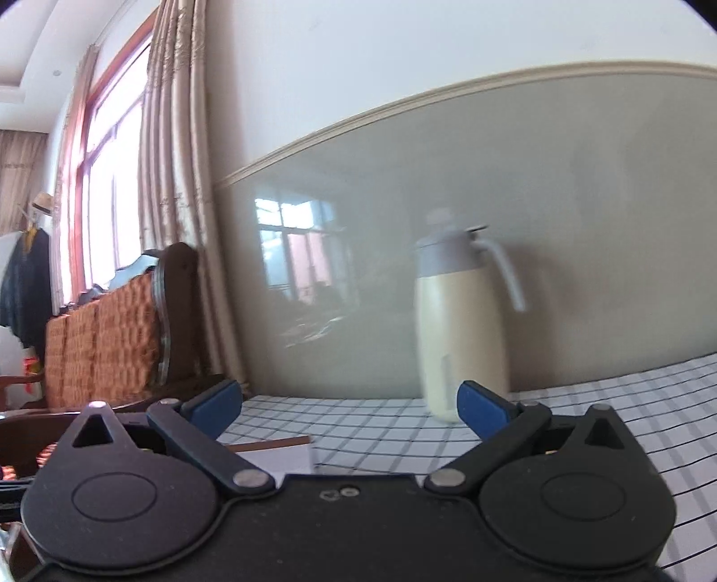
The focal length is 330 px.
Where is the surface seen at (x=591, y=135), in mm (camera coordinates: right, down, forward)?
(425, -299, 419)

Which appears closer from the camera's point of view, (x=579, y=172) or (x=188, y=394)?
(x=579, y=172)

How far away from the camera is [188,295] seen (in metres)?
0.76

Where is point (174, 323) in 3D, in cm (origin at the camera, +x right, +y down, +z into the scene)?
(-41.5, 4.4, 70.9)

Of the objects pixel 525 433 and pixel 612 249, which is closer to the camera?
pixel 525 433

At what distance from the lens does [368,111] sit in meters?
0.61

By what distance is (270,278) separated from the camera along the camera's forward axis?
2.485 feet

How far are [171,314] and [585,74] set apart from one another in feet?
3.37

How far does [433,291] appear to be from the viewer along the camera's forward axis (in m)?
0.46

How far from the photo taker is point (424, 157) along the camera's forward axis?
0.57m

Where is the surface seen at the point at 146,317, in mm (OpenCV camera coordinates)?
(-500, 32, 707)

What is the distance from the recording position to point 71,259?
1487 mm

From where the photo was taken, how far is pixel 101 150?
4.852 ft

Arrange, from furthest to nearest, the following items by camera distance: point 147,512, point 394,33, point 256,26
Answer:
point 256,26
point 394,33
point 147,512

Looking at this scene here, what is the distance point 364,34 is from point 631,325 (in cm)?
83.6

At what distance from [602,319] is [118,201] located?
1.89 meters

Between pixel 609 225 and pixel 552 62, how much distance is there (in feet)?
1.11

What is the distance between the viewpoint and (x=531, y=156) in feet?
1.57

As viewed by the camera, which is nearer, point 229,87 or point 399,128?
point 399,128

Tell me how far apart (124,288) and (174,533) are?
3.250 feet

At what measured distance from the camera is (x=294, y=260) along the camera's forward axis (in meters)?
0.72

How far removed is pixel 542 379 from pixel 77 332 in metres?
1.54

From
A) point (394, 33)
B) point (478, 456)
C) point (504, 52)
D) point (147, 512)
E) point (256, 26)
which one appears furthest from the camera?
point (256, 26)
